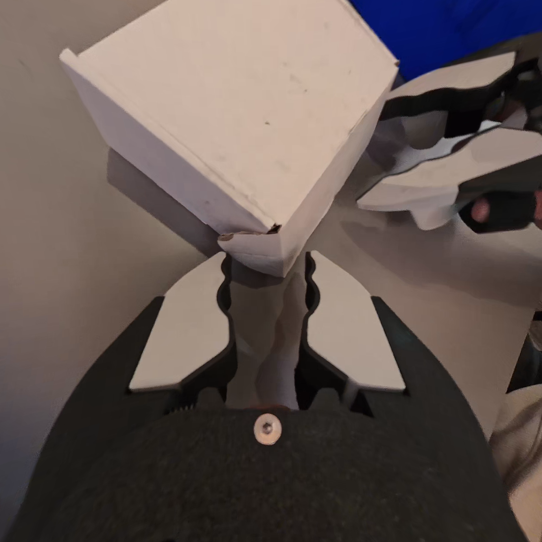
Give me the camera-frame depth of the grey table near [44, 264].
~117 millimeters.
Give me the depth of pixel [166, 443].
~47 millimeters.
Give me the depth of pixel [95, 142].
~134 millimeters.
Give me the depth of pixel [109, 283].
~126 millimeters.
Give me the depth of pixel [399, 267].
~194 millimeters.
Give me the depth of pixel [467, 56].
~154 millimeters.
